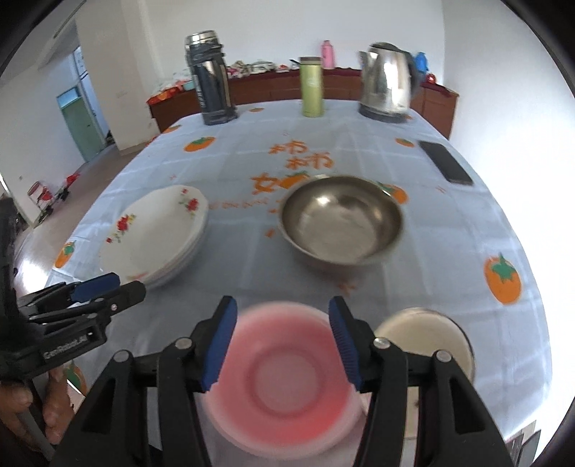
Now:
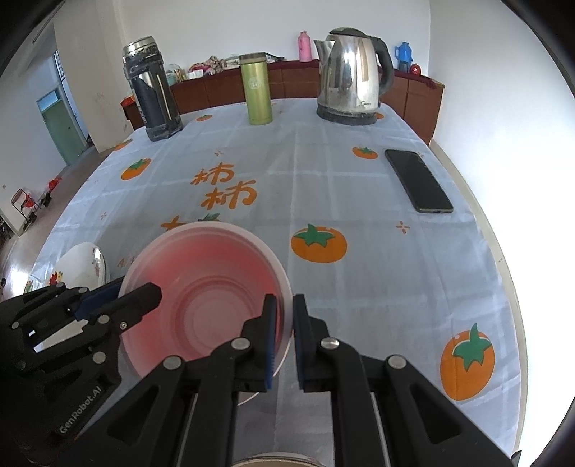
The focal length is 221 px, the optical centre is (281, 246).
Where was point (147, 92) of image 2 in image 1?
[209, 80]
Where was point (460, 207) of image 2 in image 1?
[478, 182]
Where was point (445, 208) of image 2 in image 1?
[467, 181]
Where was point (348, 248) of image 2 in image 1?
[407, 197]
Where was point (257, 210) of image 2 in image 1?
[336, 171]
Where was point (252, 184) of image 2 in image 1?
[327, 154]
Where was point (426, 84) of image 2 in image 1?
[441, 93]
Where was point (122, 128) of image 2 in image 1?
[147, 126]
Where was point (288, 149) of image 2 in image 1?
[345, 135]
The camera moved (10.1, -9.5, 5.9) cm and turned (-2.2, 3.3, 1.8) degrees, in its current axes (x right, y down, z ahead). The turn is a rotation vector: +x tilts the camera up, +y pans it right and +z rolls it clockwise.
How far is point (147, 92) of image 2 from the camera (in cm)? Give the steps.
In image 1: (209, 80)
Lens distortion: too large to triangulate
Estimated depth ≈ 40.0 cm
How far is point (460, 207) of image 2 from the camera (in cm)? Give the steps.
In image 1: (478, 182)
Lens distortion: too large to triangulate
Estimated depth ≈ 26.6 cm
